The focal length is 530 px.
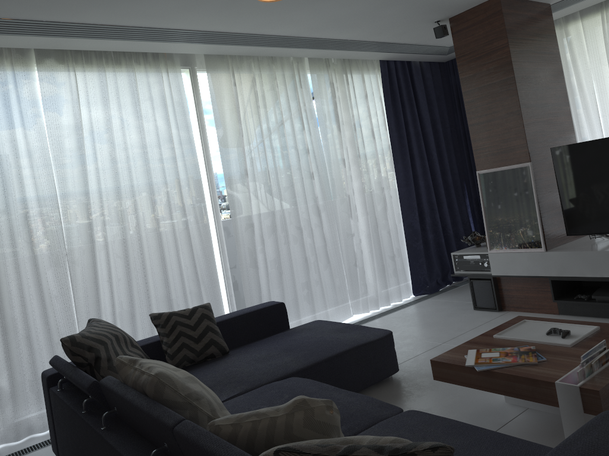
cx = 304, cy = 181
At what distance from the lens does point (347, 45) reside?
4.83 meters

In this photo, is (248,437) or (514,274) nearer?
(248,437)

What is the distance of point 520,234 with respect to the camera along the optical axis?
421 cm

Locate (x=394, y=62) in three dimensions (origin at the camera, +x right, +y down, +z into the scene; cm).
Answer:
(100, -132, 583)

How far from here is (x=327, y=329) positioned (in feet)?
11.8

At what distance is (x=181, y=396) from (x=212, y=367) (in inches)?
47.3

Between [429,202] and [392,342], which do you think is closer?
[392,342]

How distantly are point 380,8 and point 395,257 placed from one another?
2.57 metres

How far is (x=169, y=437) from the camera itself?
1658 mm

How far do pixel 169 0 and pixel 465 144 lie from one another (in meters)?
4.12

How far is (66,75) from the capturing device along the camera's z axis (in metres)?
3.81

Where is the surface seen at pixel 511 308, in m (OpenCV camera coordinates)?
(1.73, 1.07, 4.40)

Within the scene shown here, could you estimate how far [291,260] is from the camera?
184 inches

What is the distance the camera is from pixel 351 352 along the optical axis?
123 inches

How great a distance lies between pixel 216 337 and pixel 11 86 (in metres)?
2.21

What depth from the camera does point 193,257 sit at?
13.6 feet

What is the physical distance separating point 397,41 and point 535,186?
74.6 inches

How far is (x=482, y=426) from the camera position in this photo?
2.52m

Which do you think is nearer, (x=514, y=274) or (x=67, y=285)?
(x=67, y=285)

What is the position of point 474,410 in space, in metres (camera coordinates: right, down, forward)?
(0.87, 1.18, 2.70)

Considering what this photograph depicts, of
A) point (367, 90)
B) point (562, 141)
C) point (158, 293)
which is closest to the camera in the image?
point (158, 293)

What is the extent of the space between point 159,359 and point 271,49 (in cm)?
267

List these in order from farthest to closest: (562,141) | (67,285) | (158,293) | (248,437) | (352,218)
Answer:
(352,218) > (562,141) > (158,293) > (67,285) > (248,437)
